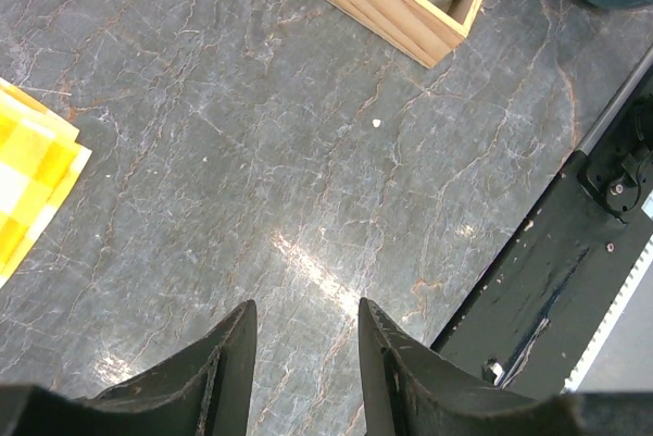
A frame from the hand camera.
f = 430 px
Question: Along the direction of approach, how far does the wooden box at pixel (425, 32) lie ahead of the tips?
Answer: 0.249 metres

Question: Where's the wooden box relative to the claw, left or right?
Answer: right

